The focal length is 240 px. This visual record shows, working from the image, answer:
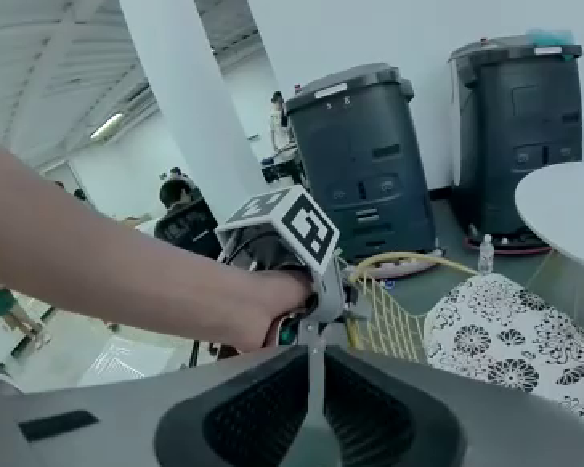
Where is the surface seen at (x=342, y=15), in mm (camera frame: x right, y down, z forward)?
(306, -1489, 1290)

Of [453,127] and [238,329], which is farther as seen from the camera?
[453,127]

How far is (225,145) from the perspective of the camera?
3.451ft

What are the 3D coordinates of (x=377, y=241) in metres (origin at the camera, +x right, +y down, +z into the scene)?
(0.444, 0.043, 1.205)

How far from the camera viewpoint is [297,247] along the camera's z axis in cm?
18.9

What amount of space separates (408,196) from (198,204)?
1035 millimetres

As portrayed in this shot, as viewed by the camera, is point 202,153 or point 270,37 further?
point 270,37

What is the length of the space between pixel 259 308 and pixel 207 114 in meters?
1.070

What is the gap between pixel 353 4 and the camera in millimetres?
1221

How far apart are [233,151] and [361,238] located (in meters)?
0.769

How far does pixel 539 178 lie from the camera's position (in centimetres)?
44.6

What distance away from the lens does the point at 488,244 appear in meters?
0.915

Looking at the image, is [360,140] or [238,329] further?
[360,140]

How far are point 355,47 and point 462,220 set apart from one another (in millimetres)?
1383

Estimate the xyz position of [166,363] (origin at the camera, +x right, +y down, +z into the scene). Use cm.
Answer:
(-39.1, 39.4, 66.2)

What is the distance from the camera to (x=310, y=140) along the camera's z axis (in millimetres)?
1070

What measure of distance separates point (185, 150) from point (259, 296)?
1100 millimetres

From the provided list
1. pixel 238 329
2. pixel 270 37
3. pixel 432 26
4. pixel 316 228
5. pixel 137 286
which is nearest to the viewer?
pixel 137 286

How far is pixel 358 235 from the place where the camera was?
122.7 cm

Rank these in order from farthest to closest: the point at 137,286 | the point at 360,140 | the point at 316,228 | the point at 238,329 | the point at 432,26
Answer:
the point at 432,26 → the point at 360,140 → the point at 316,228 → the point at 238,329 → the point at 137,286

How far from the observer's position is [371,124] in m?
0.919

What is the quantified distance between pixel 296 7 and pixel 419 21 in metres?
0.862

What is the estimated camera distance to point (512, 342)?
0.363 m
